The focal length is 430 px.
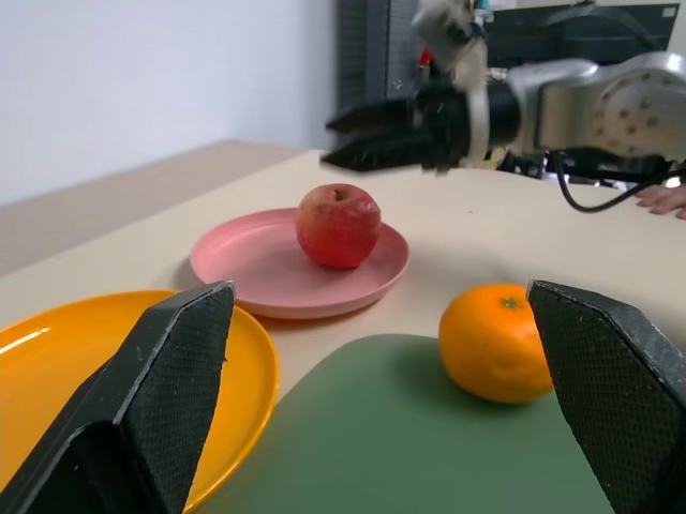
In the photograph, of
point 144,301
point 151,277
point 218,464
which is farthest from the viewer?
point 151,277

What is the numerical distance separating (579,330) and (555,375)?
1.4cm

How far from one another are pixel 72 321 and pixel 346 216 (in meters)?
0.216

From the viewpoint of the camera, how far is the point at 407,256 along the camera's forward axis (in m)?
0.365

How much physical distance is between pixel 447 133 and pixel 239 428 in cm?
22.5

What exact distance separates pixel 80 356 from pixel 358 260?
0.728 ft

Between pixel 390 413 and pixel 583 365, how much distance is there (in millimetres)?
173

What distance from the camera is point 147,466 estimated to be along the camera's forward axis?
6.0cm

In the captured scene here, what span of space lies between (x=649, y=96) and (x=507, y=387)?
0.203m

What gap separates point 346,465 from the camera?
0.208 m

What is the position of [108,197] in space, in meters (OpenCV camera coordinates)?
(-0.313, -0.083, 0.559)

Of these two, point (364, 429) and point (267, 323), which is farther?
point (267, 323)

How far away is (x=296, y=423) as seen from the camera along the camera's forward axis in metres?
0.230

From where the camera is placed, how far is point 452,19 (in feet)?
0.895

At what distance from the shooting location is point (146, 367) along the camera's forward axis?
0.205ft

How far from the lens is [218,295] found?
90 millimetres

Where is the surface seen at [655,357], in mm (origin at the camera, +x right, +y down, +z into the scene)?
(48, 15, 64)

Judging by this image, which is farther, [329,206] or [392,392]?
[329,206]

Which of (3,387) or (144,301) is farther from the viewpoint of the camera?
(144,301)

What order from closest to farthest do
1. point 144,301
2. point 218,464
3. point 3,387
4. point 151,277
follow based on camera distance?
point 218,464 → point 3,387 → point 144,301 → point 151,277

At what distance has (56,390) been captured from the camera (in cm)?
24.8

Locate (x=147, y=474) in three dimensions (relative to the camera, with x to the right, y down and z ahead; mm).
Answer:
(-28, 31, 61)

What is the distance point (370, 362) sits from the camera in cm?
27.6
